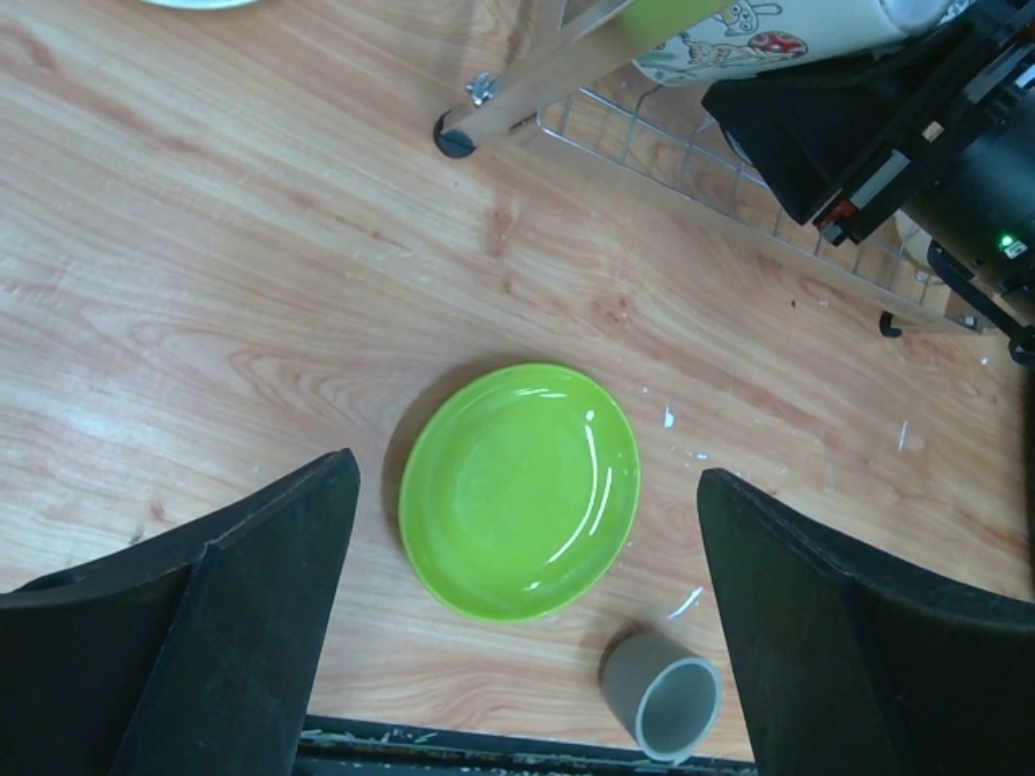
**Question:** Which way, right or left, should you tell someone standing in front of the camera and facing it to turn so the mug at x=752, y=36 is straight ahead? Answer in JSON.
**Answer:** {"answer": "left"}

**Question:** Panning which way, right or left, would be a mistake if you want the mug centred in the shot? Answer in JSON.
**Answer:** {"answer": "left"}

